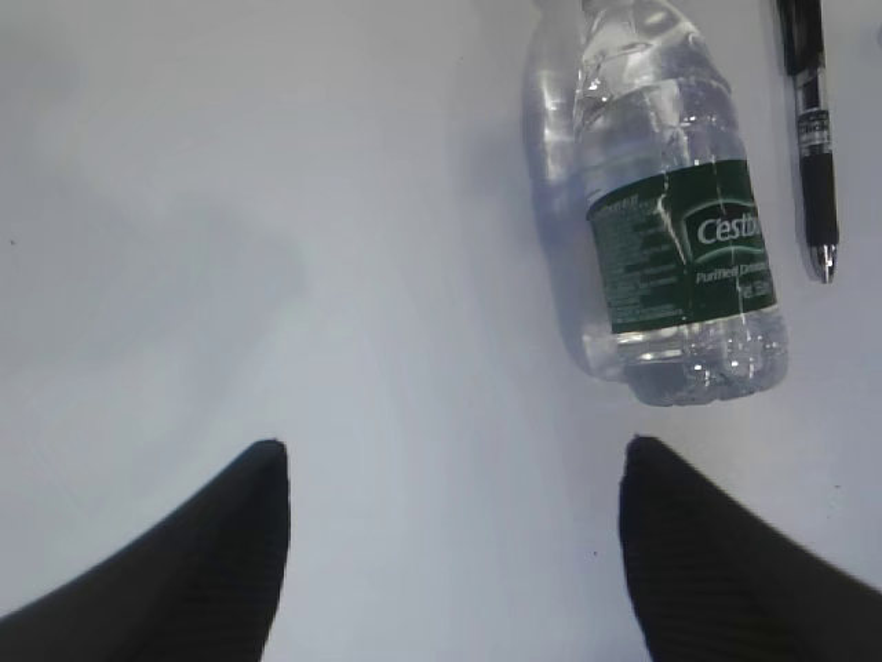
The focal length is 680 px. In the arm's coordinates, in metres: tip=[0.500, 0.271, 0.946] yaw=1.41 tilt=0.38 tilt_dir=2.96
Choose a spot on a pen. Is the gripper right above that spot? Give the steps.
Pen: at (816, 151)
Where the gripper would land: (443, 386)
Gap right in the image ≈ 0.156 m
Gap up in the image ≈ 0.101 m
Image right, in the arm's axes = (cos(yaw), sin(yaw)) = (cos(1.41), sin(1.41)) = (0.160, 0.987)
Image up, in the arm's axes = (-sin(yaw), cos(yaw)) = (-0.987, 0.160)
Move = gap right × image right + gap up × image up = 0.156 × (0.160, 0.987) + 0.101 × (-0.987, 0.160) = (-0.075, 0.170) m
Goal = tip + move = (0.500, 0.271) + (-0.075, 0.170) = (0.425, 0.441) m
Length of the move = √((-0.075)² + 0.170²) = 0.186 m
Lined up (within 0.02 m)? 0.186 ≥ 0.02, so no
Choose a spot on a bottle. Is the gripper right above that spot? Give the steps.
Bottle: at (699, 331)
Where the gripper would land: (443, 386)
Gap right in the image ≈ 0.089 m
Gap up in the image ≈ 0.026 m
Image right, in the arm's axes = (cos(yaw), sin(yaw)) = (cos(1.41), sin(1.41)) = (0.160, 0.987)
Image up, in the arm's axes = (-sin(yaw), cos(yaw)) = (-0.987, 0.160)
Move = gap right × image right + gap up × image up = 0.089 × (0.160, 0.987) + 0.026 × (-0.987, 0.160) = (-0.011, 0.092) m
Goal = tip + move = (0.500, 0.271) + (-0.011, 0.092) = (0.489, 0.363) m
Length of the move = √((-0.011)² + 0.092²) = 0.093 m
Lined up (within 0.02 m)? 0.093 ≥ 0.02, so no
